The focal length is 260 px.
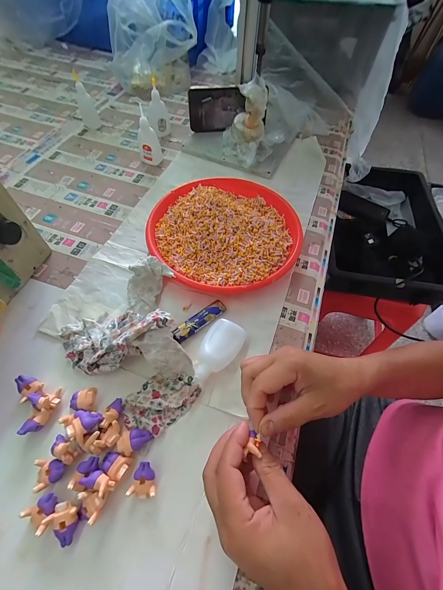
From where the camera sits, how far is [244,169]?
52.6 cm

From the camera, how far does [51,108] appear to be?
62.7 centimetres

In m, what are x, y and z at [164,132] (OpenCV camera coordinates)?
(-0.127, -0.362, 0.584)

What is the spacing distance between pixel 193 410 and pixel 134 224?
12.53 inches

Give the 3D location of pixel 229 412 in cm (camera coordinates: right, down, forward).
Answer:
(0.9, 13.1, 29.1)

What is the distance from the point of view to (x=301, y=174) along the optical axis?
1.709 ft

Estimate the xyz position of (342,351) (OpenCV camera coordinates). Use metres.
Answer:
(0.494, 0.230, 1.066)

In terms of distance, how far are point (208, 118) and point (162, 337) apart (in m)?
0.521

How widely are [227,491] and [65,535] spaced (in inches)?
6.04

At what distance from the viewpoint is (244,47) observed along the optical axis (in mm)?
529

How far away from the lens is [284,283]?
0.393 m

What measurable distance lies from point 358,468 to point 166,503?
9.75 inches

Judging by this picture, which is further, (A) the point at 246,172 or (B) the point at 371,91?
(B) the point at 371,91

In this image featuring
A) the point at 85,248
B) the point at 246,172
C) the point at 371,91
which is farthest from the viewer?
the point at 371,91

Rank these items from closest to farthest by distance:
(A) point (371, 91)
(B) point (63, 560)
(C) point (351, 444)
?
(B) point (63, 560) → (C) point (351, 444) → (A) point (371, 91)

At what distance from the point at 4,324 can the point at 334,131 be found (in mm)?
741

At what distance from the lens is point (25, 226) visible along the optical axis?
13.88 inches

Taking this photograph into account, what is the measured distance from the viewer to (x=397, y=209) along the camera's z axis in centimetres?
79.9

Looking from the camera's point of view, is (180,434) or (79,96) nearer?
(180,434)

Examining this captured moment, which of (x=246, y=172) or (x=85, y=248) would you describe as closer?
(x=85, y=248)

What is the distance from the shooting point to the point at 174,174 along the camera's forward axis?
0.523 metres

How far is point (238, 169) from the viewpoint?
53.2 centimetres

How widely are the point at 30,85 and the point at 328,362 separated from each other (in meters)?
0.963
